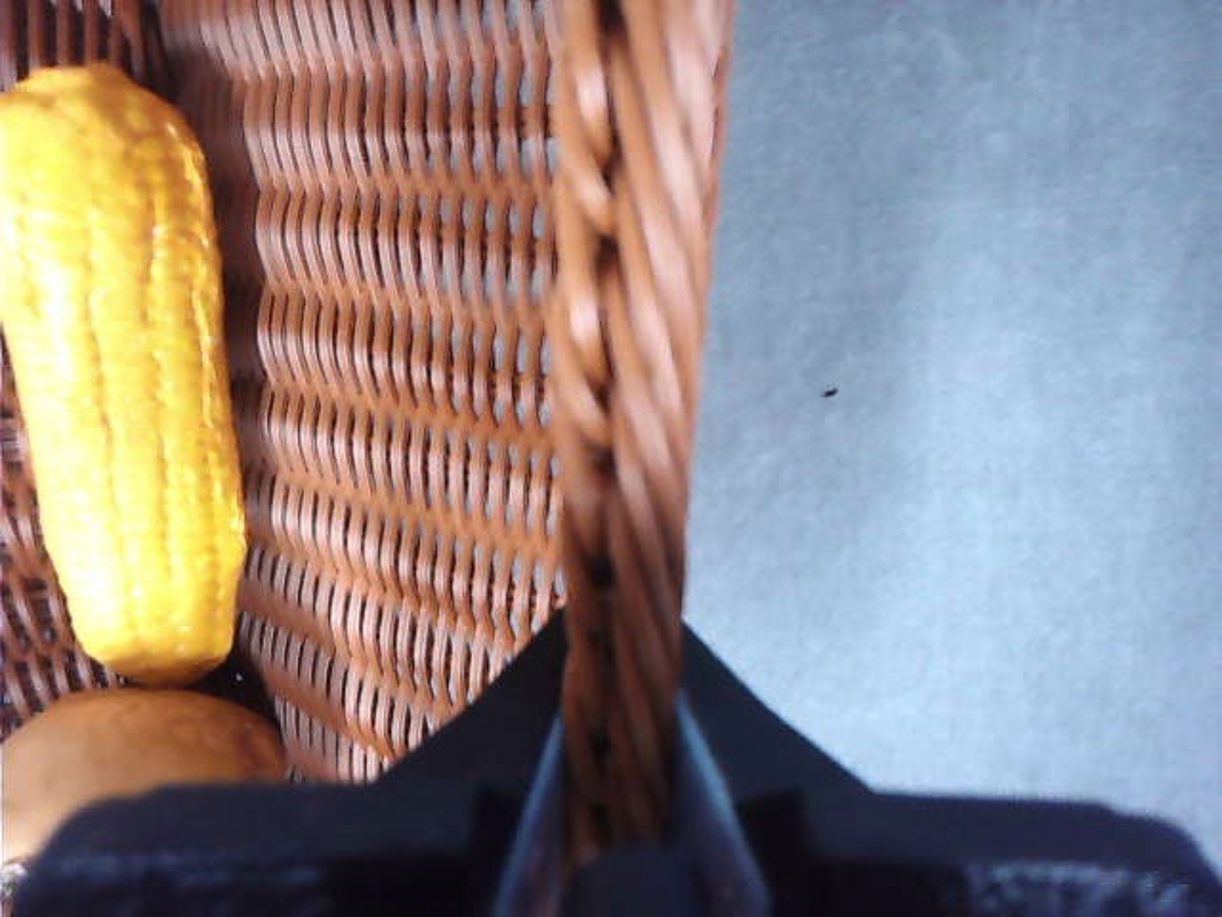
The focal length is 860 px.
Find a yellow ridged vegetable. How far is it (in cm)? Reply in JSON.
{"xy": [107, 234], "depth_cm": 17.4}
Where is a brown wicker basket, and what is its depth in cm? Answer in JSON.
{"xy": [464, 190], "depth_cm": 16.4}
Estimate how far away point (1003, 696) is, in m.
0.32
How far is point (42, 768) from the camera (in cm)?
19.0
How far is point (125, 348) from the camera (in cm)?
18.1
